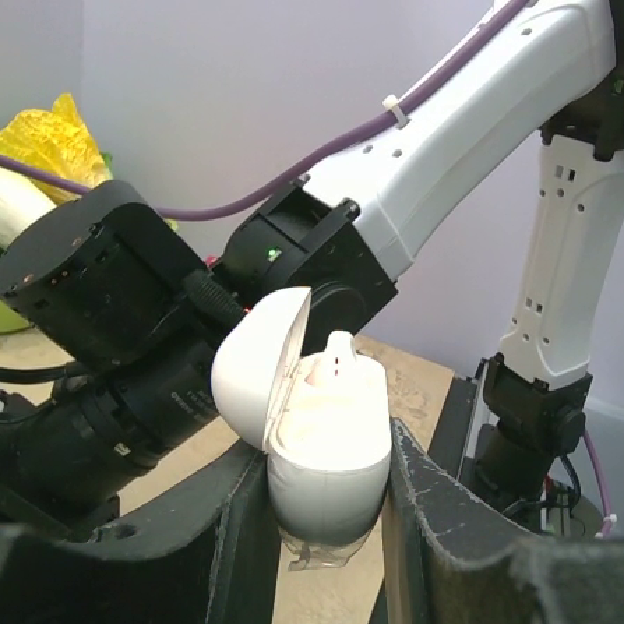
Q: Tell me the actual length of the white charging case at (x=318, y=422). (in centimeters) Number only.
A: 5.4
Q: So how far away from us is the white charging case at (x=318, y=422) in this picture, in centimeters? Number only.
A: 10.7
